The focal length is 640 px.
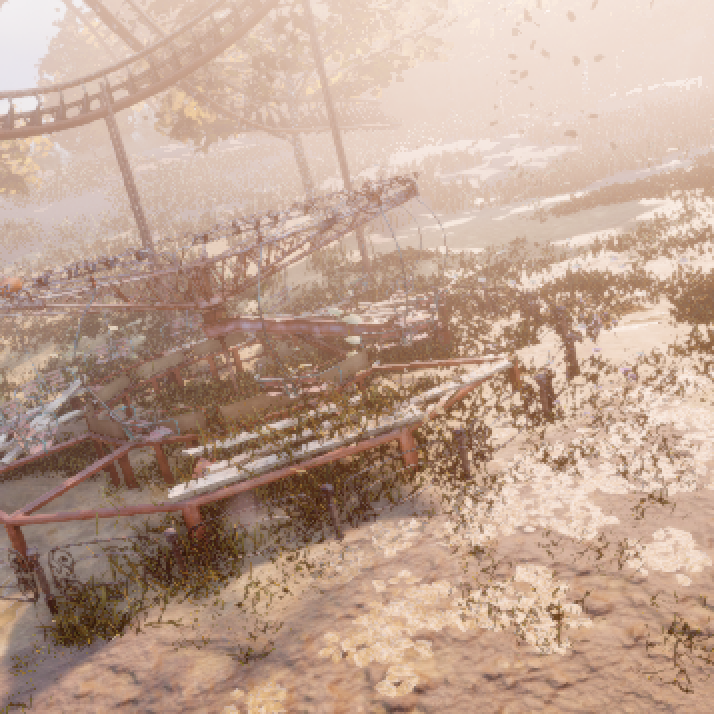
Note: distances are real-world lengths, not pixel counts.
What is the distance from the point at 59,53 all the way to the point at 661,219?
76667 mm

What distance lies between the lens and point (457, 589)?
6736 millimetres

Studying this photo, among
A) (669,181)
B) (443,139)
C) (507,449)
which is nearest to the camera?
(507,449)

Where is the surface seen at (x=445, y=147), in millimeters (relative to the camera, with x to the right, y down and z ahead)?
(7606, -19137, 59234)

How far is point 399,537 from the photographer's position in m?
7.79

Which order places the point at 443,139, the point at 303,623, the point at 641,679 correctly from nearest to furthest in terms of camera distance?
the point at 641,679 → the point at 303,623 → the point at 443,139

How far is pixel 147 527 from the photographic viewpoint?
8.96m

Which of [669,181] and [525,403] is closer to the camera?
[525,403]

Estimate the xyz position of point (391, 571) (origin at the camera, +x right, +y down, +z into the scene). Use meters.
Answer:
(0.33, 2.37, 7.24)

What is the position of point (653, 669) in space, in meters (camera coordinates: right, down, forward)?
(2.26, 2.43, 5.35)

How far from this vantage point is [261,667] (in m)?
6.18

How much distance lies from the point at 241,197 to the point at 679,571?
50.1 metres

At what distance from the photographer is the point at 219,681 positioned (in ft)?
20.1

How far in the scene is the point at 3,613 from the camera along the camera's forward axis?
27.7ft

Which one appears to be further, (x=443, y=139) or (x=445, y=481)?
(x=443, y=139)

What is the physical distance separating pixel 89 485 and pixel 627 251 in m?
15.9

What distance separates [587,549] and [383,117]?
42.9 m

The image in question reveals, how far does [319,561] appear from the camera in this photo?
7.71 m

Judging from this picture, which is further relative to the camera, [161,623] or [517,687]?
[161,623]

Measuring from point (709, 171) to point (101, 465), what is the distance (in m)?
27.1

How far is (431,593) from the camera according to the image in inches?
263

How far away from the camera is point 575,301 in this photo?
15.9 m

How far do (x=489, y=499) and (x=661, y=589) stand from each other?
91.9 inches
